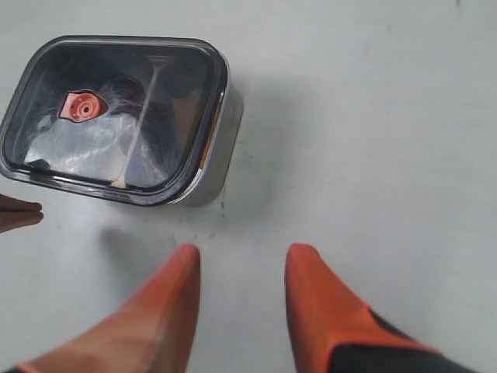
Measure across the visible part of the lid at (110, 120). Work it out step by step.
True size ≈ 14.3 cm
Opposite edges: (97, 196), (126, 37)
Size in the image = √((126 - 97)² + (196 - 37)²) = 162 px
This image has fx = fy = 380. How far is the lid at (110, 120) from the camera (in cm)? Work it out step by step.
Depth = focal length × true size / size in the image = 380 × 14.3 / 162 = 33.5 cm
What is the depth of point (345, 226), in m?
0.312
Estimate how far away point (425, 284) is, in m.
0.280
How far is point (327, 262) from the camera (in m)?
0.309
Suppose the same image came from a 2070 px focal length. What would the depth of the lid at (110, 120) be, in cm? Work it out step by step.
Depth = focal length × true size / size in the image = 2070 × 14.3 / 162 = 182.7 cm
